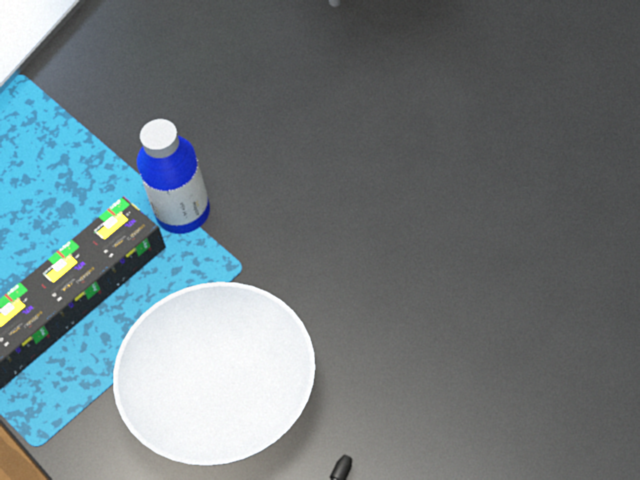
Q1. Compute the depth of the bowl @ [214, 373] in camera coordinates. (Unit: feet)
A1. 4.1

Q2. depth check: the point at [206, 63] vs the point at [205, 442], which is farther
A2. point at [206, 63]

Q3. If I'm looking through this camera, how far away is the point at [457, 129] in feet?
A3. 4.5

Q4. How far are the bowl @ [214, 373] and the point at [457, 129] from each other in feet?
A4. 1.0

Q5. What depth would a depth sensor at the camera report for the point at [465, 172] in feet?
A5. 4.4

